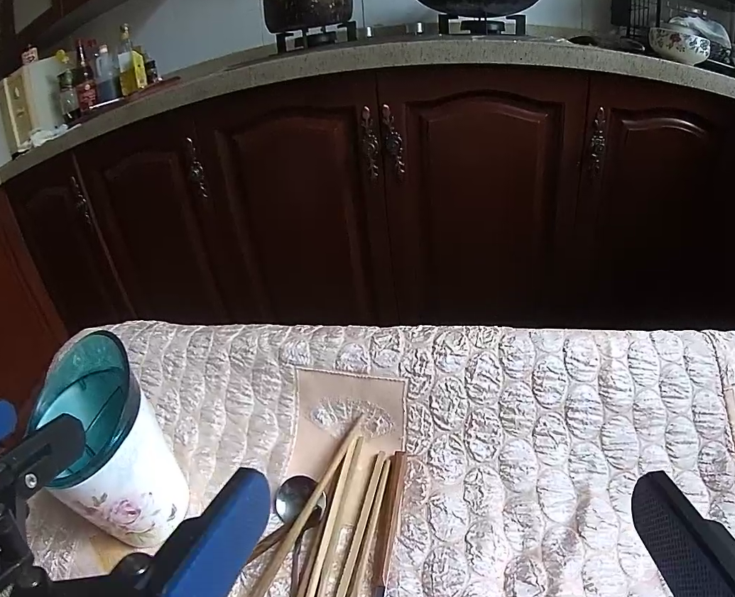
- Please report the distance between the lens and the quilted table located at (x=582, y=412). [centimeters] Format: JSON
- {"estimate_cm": 30.7}
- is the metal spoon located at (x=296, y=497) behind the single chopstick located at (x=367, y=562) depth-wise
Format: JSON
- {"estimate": true}
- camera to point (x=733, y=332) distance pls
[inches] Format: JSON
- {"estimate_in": 12.1}
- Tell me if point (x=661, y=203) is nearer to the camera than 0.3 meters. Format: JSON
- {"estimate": false}
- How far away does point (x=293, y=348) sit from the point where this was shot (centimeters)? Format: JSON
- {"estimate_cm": 38.9}
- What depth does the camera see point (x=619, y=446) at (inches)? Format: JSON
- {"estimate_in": 11.2}
